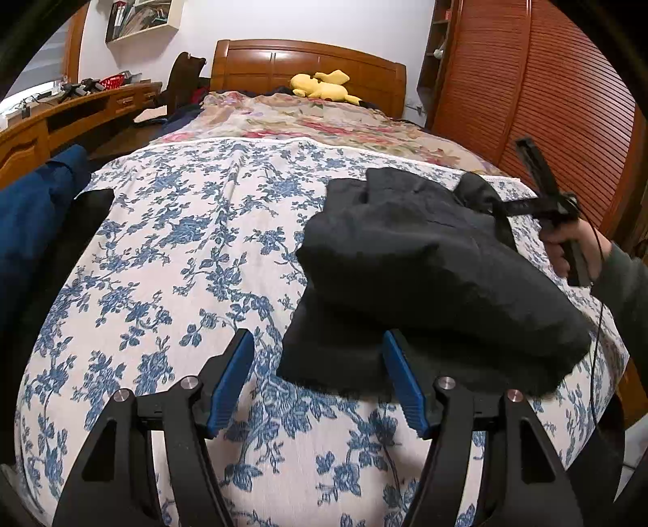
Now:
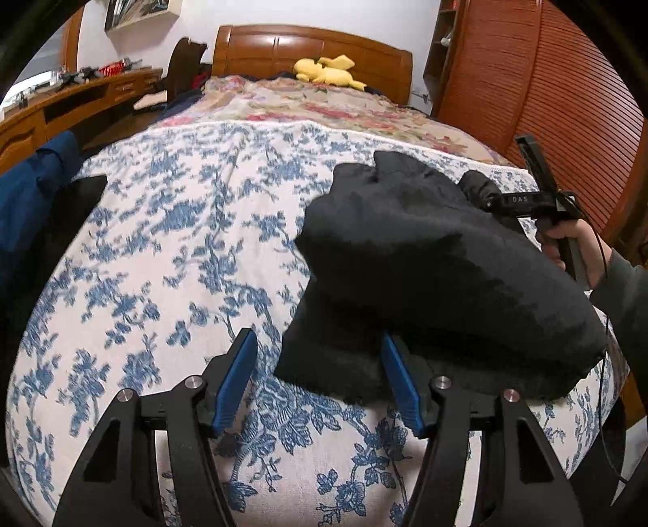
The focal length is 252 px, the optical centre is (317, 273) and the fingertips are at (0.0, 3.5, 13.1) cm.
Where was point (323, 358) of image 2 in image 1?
[322, 355]
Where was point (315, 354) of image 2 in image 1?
[315, 352]
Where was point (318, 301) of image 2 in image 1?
[316, 306]
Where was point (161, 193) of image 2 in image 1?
[166, 208]
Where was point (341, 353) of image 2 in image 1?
[340, 351]
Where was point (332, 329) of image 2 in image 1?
[328, 329]
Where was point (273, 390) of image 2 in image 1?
[277, 383]
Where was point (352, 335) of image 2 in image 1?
[350, 334]
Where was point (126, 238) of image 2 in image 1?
[135, 250]
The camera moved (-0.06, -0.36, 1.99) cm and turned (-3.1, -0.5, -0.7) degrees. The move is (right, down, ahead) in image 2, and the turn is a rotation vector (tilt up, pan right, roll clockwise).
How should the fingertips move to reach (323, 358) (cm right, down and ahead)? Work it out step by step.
Match in image 1: (322, 355)
Lens distortion: small
Corrected for the turn = (322, 355) rotated by (3.1, 0.5, 0.7) degrees = (323, 340)
Parallax in y = 340 − 358 = -18 px
Pixels from centre = 340 − 273 = 67 px
Depth = (focal length × move down − pixels from centre × move ahead) ÷ parallax = (252 × (-0.36) − 67 × 1.99) ÷ (-18) = (-90.72 − 133.33) ÷ (-18) = -224.05 ÷ (-18) = 12.4 cm
Right of the camera ≈ 0.3 cm
Down from the camera ≈ 4.4 cm
Offset = (right, down, depth) − fingertips = (0.3, 4.4, 12.4) − (0.0, 3.5, 13.1) = (0.3, 0.9, -0.7) cm
If I closed now, would that point be between the fingertips? yes
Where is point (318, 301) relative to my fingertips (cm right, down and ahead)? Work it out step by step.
Match in image 1: (316, 306)
Lens distortion: small
Corrected for the turn = (316, 306) rotated by (3.1, 0.5, 0.7) degrees = (318, 292)
Parallax in y = 292 − 301 = -9 px, too small to triangulate
Depth ≈ 12.1 cm
Right of the camera = (x − centre x) × depth ÷ focal length = (318 − 317) × 12.1 ÷ 252 = 0.0 cm
Down from the camera = (y − centre y) × depth ÷ focal length = (301 − 273) × 12.1 ÷ 252 = 1.3 cm
Offset = (right, down, depth) − fingertips = (0.0, 1.3, 12.1) − (0.0, 3.5, 13.1) = (0.0, -2.2, -1.0) cm
If I closed now, would that point be between the fingertips? no
